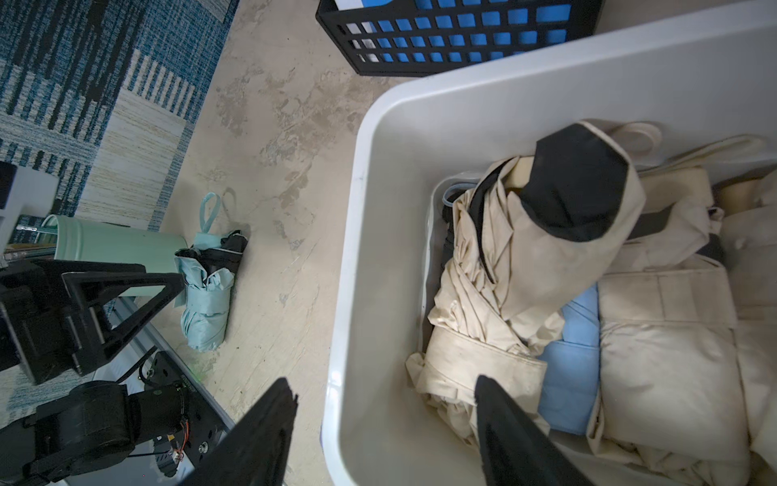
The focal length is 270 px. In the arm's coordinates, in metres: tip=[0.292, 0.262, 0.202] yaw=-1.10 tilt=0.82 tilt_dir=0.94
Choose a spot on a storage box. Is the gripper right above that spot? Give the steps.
Storage box: at (684, 73)
Spot straight below the gripper: (448, 359)
Error right in the picture ~ 0.121 m
Error up in the picture ~ 0.123 m
Picture right, in the arm's axes = (cos(yaw), sin(yaw)) = (cos(-1.10), sin(-1.10)) = (0.454, -0.891)
Picture up, in the arm's axes = (-sin(yaw), cos(yaw)) = (0.891, 0.454)
Move = error right * picture right + error up * picture up = 0.121 * (0.454, -0.891) + 0.123 * (0.891, 0.454) = (0.165, -0.052) m
New position = tip + move = (0.292, 0.262) + (0.165, -0.052) = (0.457, 0.210) m
Distance to move = sqrt(0.165**2 + (-0.052)**2) = 0.173 m
Lined up (within 0.02 m)? 0.173 >= 0.02, so no
